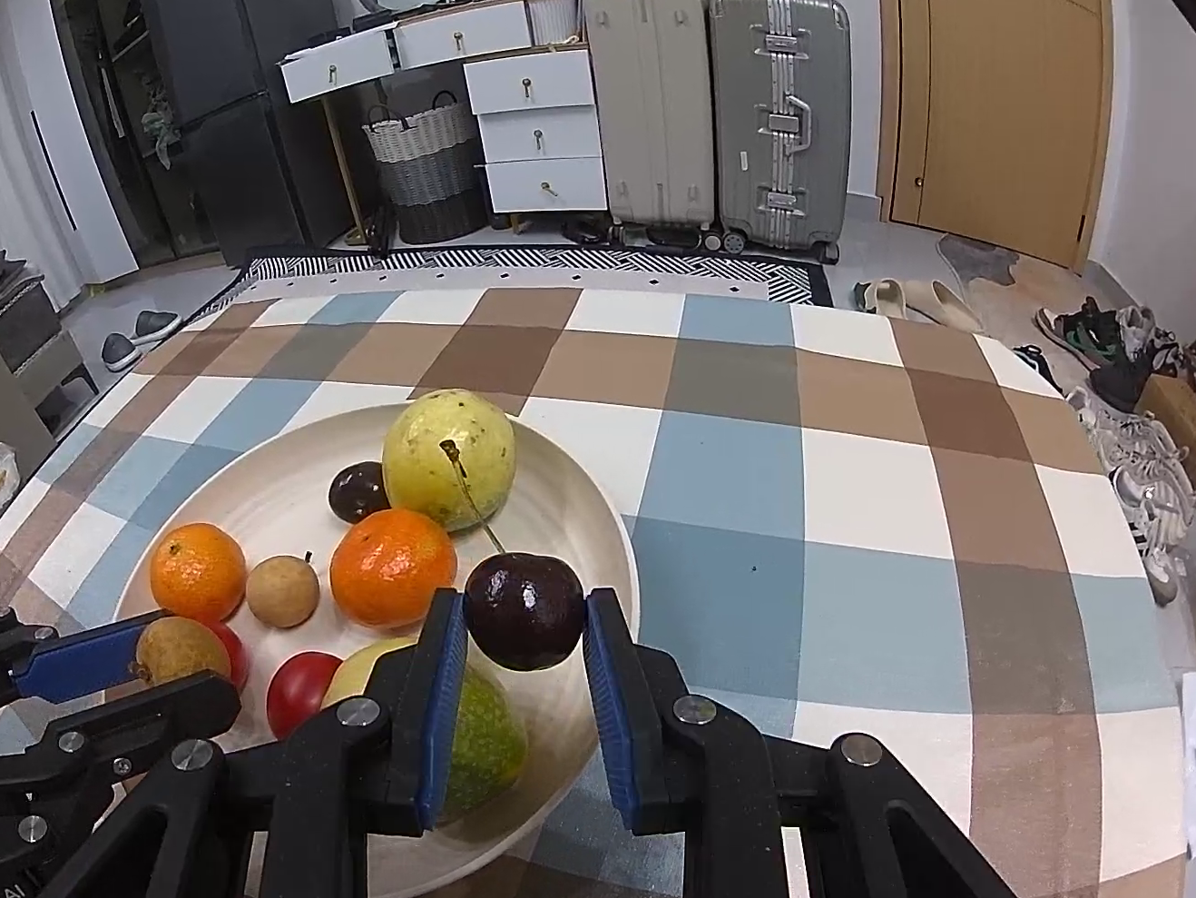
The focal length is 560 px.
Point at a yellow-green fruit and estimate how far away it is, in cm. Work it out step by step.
Position in the image: (417, 472)
Edges: (389, 431), (512, 482)
Size in the image = √((512 − 389)² + (482 − 431)²) = 133 px
Real size ≈ 5.2 cm
Distance = focal length × real size / size in the image = 560 × 5.2 / 133 = 21.9 cm
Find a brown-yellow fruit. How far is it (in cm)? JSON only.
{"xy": [281, 591], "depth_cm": 20.2}
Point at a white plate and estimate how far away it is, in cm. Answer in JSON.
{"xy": [267, 497], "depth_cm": 25.8}
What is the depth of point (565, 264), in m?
1.592
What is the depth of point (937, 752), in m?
0.135
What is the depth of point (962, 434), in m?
0.232
